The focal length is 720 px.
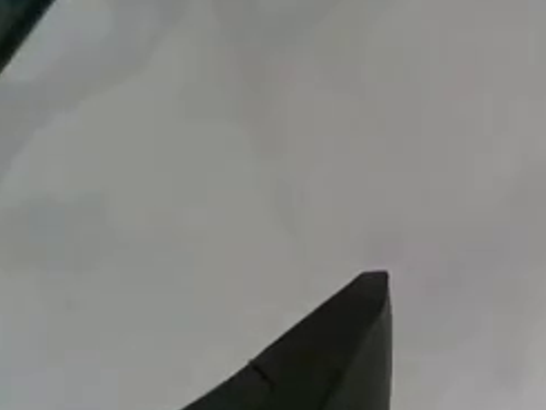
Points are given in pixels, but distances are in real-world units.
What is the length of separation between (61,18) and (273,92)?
145 millimetres

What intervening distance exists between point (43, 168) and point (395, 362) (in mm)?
206

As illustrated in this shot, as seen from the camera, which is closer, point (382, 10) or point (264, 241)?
point (264, 241)

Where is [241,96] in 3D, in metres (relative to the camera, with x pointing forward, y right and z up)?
(0.399, -0.015, 0.058)

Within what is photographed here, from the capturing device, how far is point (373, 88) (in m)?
0.39

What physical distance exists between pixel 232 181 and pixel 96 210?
0.07m

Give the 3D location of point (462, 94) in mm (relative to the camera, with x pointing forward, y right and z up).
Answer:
(374, 101, 59)

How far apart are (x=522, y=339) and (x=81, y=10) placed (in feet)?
1.06

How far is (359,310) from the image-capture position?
89 mm

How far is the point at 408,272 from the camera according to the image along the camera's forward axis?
32.1 centimetres

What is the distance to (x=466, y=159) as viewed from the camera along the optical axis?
1.148 ft

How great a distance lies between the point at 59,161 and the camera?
39.4 cm

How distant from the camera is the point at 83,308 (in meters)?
0.34

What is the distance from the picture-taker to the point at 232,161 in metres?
0.38

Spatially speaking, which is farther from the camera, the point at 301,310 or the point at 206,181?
the point at 206,181

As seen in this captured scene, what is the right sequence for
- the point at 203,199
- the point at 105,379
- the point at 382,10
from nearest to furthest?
the point at 105,379, the point at 203,199, the point at 382,10

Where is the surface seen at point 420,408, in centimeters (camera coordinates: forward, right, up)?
(28.6, 5.9, -8.2)

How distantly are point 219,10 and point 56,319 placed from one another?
20.3 cm

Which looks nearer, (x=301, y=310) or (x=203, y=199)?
(x=301, y=310)

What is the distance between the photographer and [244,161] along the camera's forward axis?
1.225ft

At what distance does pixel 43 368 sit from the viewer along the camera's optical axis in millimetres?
329

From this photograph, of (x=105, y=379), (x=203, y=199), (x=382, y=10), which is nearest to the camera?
(x=105, y=379)

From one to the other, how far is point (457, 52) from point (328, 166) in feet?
0.34
